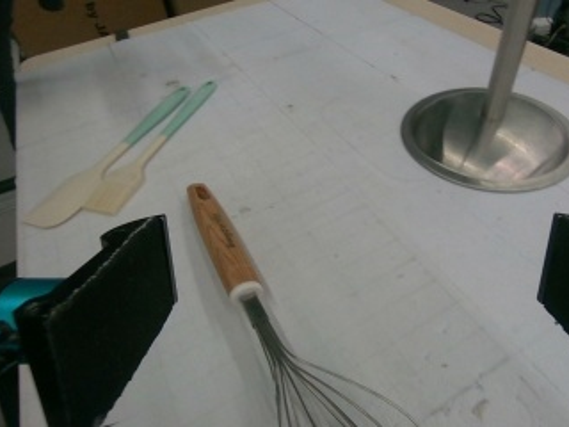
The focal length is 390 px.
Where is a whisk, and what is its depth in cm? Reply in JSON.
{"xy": [320, 399], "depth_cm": 19.9}
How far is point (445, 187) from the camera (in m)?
0.30
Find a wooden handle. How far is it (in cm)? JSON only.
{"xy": [224, 244], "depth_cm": 24.6}
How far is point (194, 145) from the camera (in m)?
0.36
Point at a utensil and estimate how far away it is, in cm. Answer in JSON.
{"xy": [61, 203], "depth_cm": 31.9}
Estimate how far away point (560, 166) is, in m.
0.30
